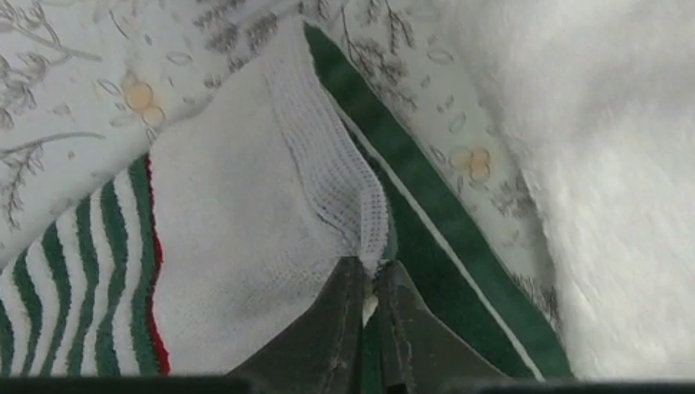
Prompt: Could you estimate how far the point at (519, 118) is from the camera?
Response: That's 180 mm.

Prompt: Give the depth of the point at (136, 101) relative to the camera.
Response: It's about 266 mm away.

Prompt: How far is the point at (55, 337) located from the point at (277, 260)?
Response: 145 mm

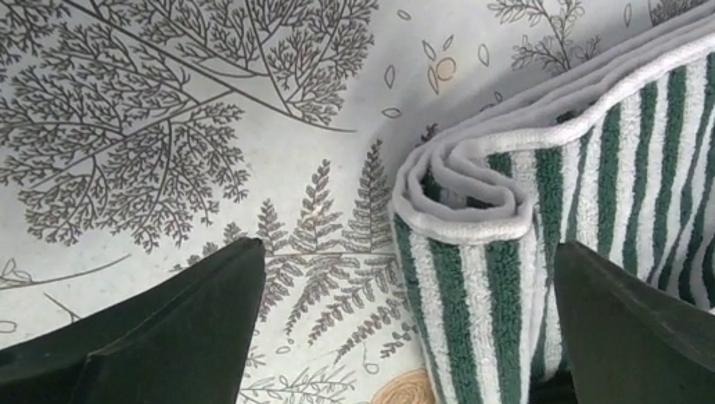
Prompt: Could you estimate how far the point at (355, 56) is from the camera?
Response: That's 165 mm.

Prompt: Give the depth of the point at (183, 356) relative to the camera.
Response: It's about 104 mm away.

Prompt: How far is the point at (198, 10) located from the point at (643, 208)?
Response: 182 mm

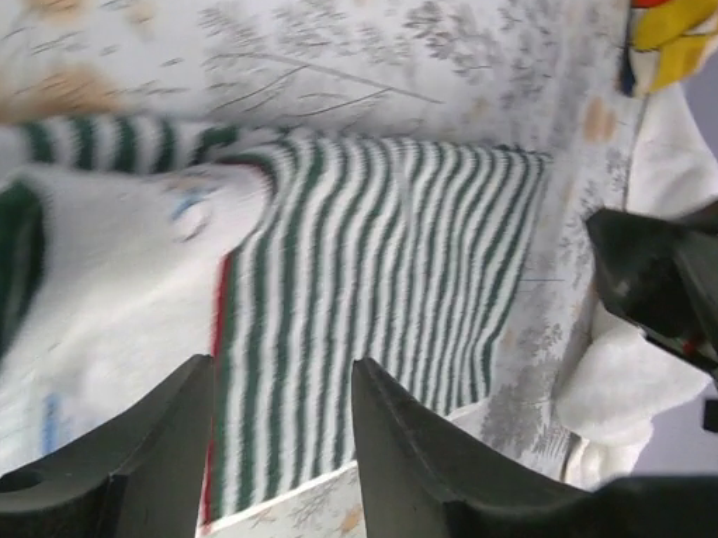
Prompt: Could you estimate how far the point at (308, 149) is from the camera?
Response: That's 256 mm.

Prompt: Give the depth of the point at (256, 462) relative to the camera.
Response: It's about 279 mm away.

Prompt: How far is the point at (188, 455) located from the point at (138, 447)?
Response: 25 mm

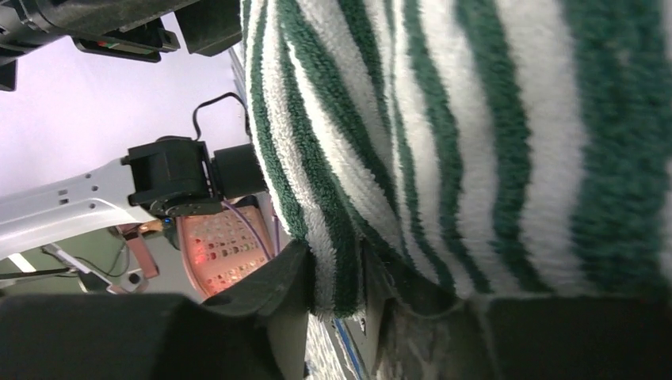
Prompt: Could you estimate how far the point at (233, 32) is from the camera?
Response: That's 187 mm.

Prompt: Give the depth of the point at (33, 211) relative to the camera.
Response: It's about 339 mm away.

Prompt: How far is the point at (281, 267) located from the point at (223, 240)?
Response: 685 mm

